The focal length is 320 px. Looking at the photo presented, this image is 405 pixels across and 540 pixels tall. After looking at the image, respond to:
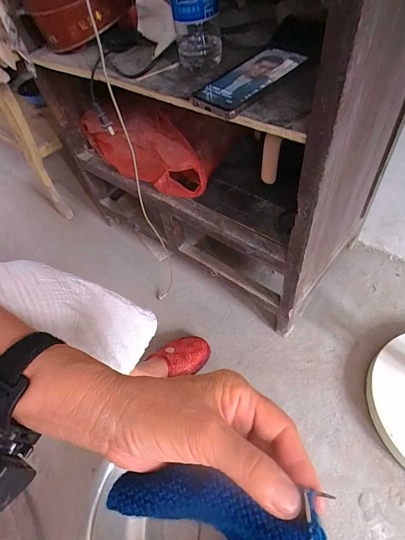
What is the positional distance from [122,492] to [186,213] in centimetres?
49.4

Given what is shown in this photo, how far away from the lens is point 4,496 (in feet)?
0.654

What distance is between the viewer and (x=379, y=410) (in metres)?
0.586

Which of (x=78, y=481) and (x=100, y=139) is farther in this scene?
(x=100, y=139)

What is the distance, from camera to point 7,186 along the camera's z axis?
1208 millimetres

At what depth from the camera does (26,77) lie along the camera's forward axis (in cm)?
100.2

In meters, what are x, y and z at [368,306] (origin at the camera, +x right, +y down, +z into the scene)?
(0.399, 0.087, 0.760)

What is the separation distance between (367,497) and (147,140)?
29.26 inches

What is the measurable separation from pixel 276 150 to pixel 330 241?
21.2 cm

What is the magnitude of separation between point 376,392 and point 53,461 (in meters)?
0.635

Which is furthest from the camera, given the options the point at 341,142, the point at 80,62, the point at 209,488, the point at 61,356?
the point at 80,62

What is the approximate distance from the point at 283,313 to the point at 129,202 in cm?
56.7

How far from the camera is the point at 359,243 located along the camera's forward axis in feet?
2.849

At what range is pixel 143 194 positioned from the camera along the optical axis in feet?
2.259

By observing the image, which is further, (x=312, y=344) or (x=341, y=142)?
(x=312, y=344)

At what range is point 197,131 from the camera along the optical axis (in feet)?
2.014

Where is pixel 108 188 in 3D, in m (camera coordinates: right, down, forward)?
(-0.265, -0.229, 0.887)

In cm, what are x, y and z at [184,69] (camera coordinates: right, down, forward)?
(-2.7, -30.1, 47.4)

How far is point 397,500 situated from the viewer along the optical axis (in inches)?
21.04

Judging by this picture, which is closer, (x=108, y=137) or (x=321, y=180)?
(x=321, y=180)

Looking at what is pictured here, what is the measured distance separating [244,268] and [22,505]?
68.4 centimetres

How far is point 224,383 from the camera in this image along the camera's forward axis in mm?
198

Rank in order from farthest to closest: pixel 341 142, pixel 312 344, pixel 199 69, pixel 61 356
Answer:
pixel 312 344
pixel 199 69
pixel 341 142
pixel 61 356
